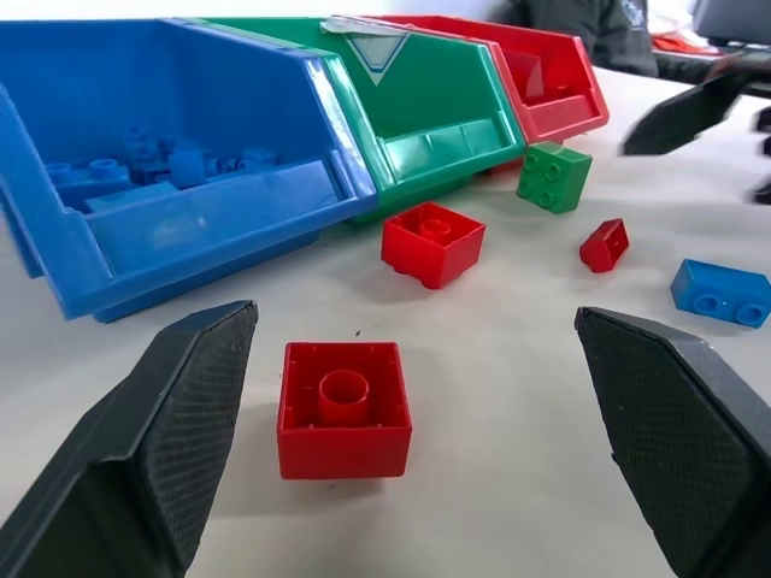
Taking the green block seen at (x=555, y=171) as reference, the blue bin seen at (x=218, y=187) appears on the left side in the photo.
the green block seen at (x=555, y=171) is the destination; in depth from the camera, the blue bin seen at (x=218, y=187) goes farther
